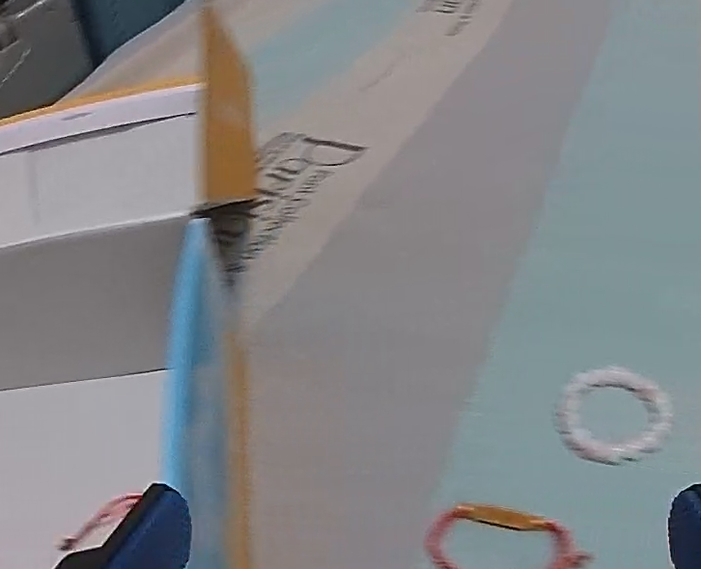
Query: Roughly how much farther back than the point at <539, 368> is the point at <342, 175>?
Result: 18.3 cm
Query: Roughly how much farther back than the point at <425, 560> is the point at <592, 344>?
Result: 9.2 cm
Query: Roughly how much farther back than the point at <52, 496> is the point at <302, 347>?
Result: 7.0 cm
Query: What depth does the camera see the point at <540, 309> at?
Result: 39.8 cm
Query: How far apart are the point at <342, 175> and the point at <540, 309> in real space, point to point?
Result: 23.2 cm
Query: How far apart, point to point, are the point at <302, 347> and the point at <539, 368>?
Result: 15.4 cm
